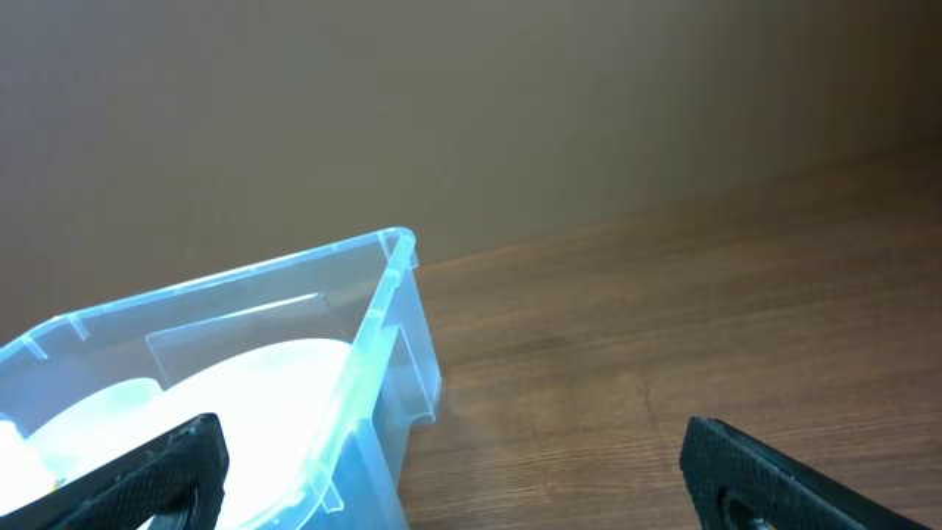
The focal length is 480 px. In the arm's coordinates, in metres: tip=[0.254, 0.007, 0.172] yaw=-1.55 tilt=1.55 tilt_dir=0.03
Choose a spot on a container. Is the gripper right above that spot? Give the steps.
Container: pixel (283, 345)
Spot straight below the gripper: below the picture
Error right in the picture ≈ -0.198 m
Error up in the picture ≈ 0.262 m
Picture right, in the arm's axes = (cos(yaw), sin(yaw)) = (cos(-1.55), sin(-1.55)) = (0.021, -1.000)
Picture up, in the arm's axes = (-sin(yaw), cos(yaw)) = (1.000, 0.021)
Move = error right · picture right + error up · picture up = -0.198 · (0.021, -1.000) + 0.262 · (1.000, 0.021) = (0.258, 0.204) m
Target = tip + move = (0.254, 0.007) + (0.258, 0.204) = (0.512, 0.211) m
Length of the move = √(0.258² + 0.204²) = 0.329 m
Lined up (within 0.02 m)? 0.329 ≥ 0.02, so no
